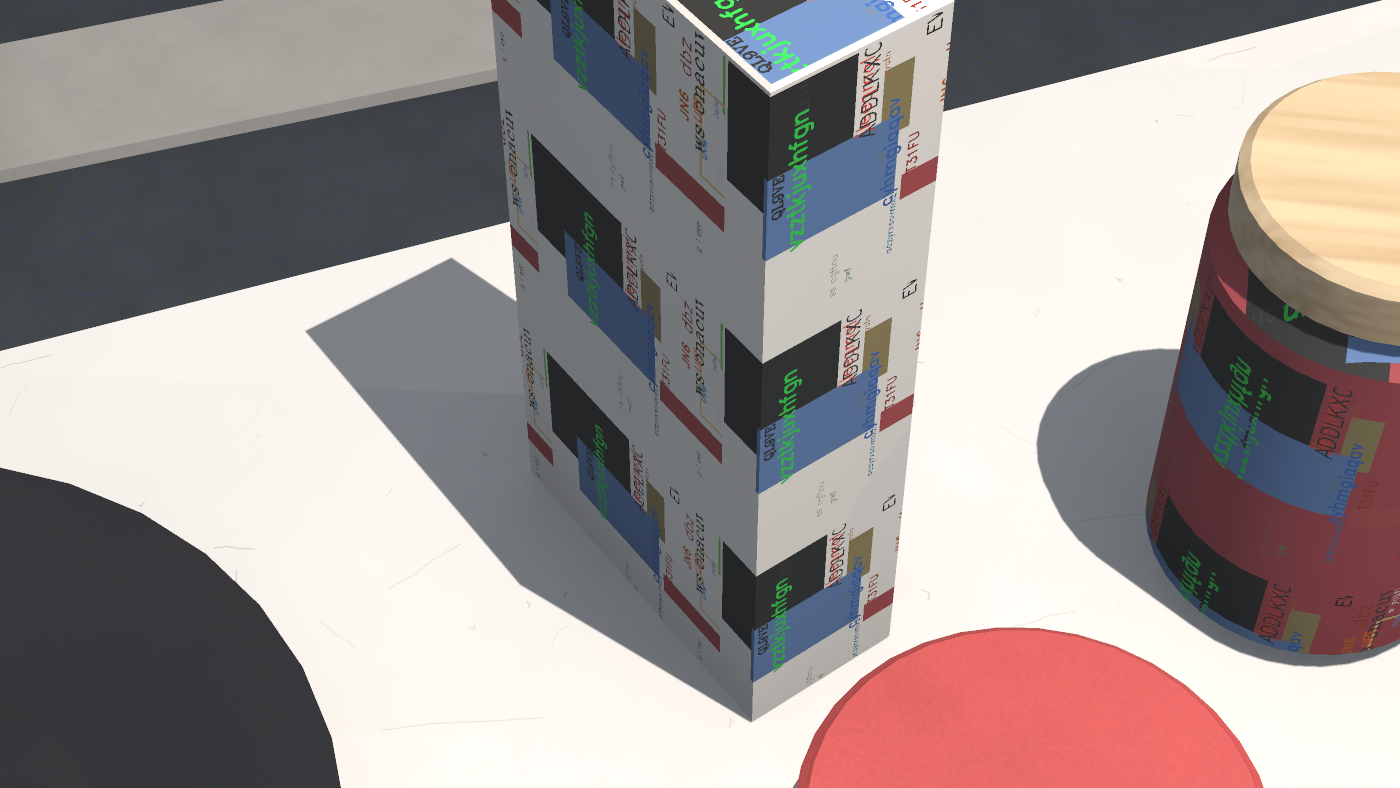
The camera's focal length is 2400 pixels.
Operator: Distance, pixel (105,466) to the box near (727,303)? (in cm) A rough figure will do. Tell me briefly.
Robot: Best guess: 19 cm.
Operator: please estimate depth for the box near (727,303)
(in cm) A rough figure will do. Tell me briefly.
Robot: About 41 cm from the camera.
Operator: dist pixel (980,781) to pixel (1143,720)? (in cm) A rough figure will do. Tell me briefly.
Robot: Around 3 cm.
Operator: Along the viewing direction, how far away is pixel (952,624)? (in cm) A rough figure will do. Tell me briefly.
Robot: It's about 51 cm away.
Operator: Tell me how far it is between pixel (1327,226) and pixel (619,269). (in cm) A rough figure will do. Tell me briefly.
Robot: Around 13 cm, point to point.
Operator: When you look at this photo, can you tell me which of the two, pixel (1143,720) or pixel (1327,226), is positioned farther away from the camera that took it? Tell me briefly.
Robot: Farther: pixel (1327,226)
